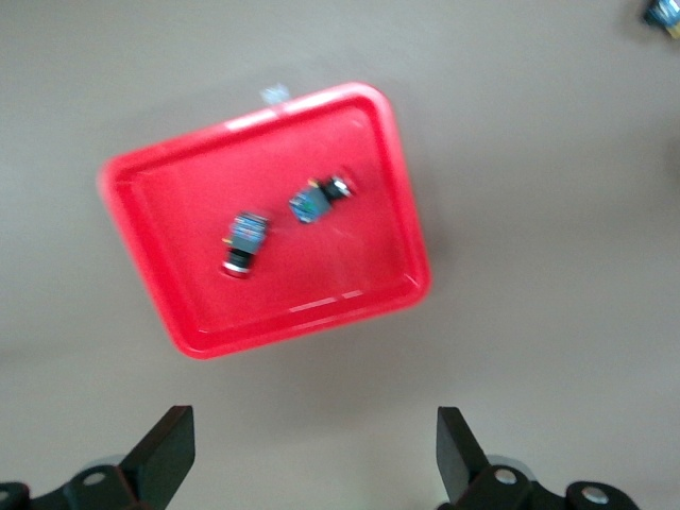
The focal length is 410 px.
- In this picture, how far from the camera is pixel <533, 74>? Use millimetres.
- About 448mm.
- Tell me the distance from the viewpoint to pixel <566, 266>. Use millimetres.
- About 516mm.
- closest to cam between pixel <173, 485> and pixel <644, 345>?
- Pixel <173, 485>.
- How far into the scene is pixel <51, 396>, counting from the camera? Use millimetres.
- About 574mm.
- What's the z-distance of pixel <402, 71> from the camera? Use millimetres.
- About 447mm.
- Distance from camera to pixel <350, 63>: does it exceed 310mm? Answer yes or no.
- Yes.
- Roughly how far is pixel <402, 71> from pixel <173, 485> in the actual scene? Use millimetres.
- About 436mm.
